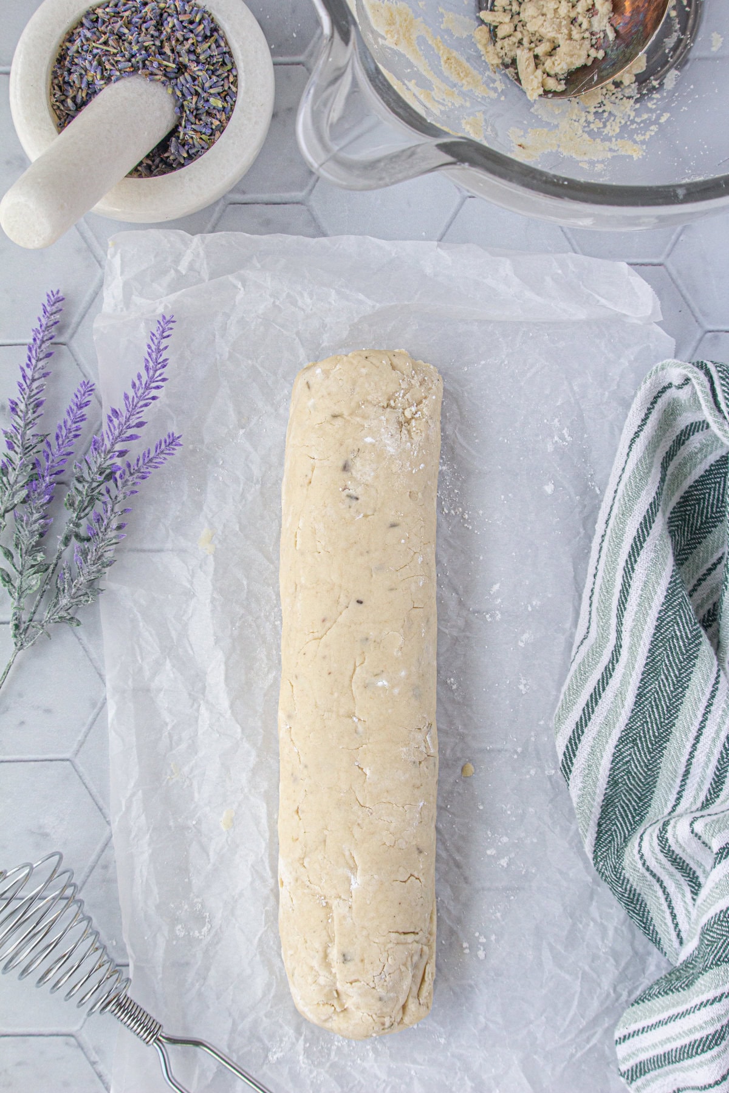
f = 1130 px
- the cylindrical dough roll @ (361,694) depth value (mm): 410
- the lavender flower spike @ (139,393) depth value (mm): 433
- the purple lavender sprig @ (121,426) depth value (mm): 434
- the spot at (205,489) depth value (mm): 453
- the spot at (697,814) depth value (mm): 425
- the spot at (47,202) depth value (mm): 346
